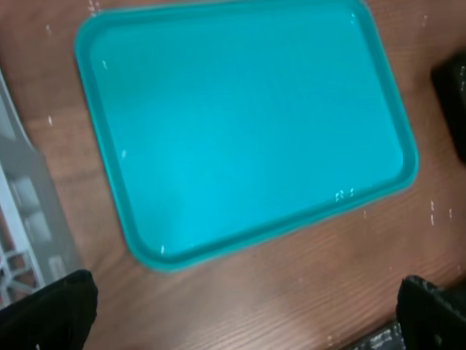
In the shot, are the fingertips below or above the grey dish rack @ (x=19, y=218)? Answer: Below
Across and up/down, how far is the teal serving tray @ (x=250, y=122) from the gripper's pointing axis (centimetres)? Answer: 0.3 centimetres right / 4.5 centimetres down
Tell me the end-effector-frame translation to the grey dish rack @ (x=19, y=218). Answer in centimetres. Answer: 16.6 centimetres left / 5.5 centimetres down / 11.9 centimetres forward
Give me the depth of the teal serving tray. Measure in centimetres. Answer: About 40.4 centimetres
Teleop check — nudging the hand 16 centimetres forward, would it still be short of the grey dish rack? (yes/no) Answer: No
